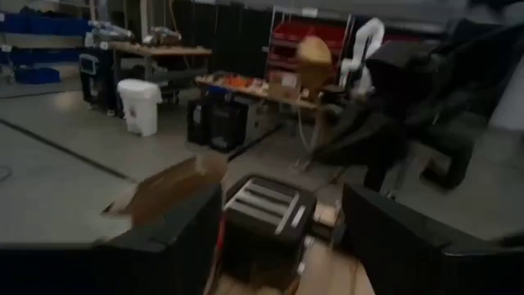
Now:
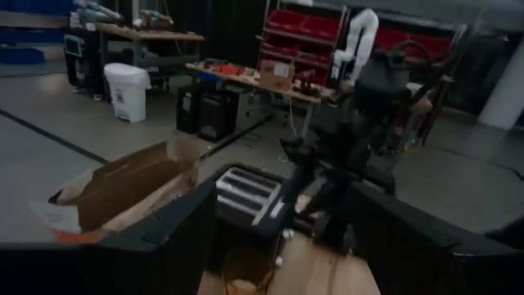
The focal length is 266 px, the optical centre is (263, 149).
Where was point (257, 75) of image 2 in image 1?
[265, 86]
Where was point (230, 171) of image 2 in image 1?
[250, 182]
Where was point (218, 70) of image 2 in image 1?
[227, 82]
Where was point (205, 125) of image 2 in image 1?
[215, 137]
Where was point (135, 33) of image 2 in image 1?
[146, 49]
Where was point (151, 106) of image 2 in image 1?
[162, 119]
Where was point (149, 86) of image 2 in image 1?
[160, 100]
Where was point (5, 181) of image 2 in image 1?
[27, 196]
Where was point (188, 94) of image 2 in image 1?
[199, 107]
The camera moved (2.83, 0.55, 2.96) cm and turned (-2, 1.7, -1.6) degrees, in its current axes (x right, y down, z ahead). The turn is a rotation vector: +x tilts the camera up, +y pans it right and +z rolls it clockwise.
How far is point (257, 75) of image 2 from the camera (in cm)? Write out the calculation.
In image 1: (265, 86)
Lens distortion: small
Without the rotation = (265, 86) rotated by (2, -1.7, 1.6) degrees = (259, 76)
Shift in x = 259 − 257 = 2 px, too small to triangulate
Depth ≈ 330.5 cm
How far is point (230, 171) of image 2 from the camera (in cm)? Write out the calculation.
In image 1: (250, 182)
Lens distortion: small
Without the rotation = (250, 182) rotated by (2, -1.7, 1.6) degrees = (241, 172)
Shift in x = 241 − 230 = 11 px
Pixels from centre = 241 − 263 = -22 px
Depth = (focal length × move right − pixels from centre × move ahead) / shift = (266 × 2.83 − (-22) × 2.96) / 11 = (752.78 − (-65.12)) / 11 = 817.9 / 11 = 74.4 cm
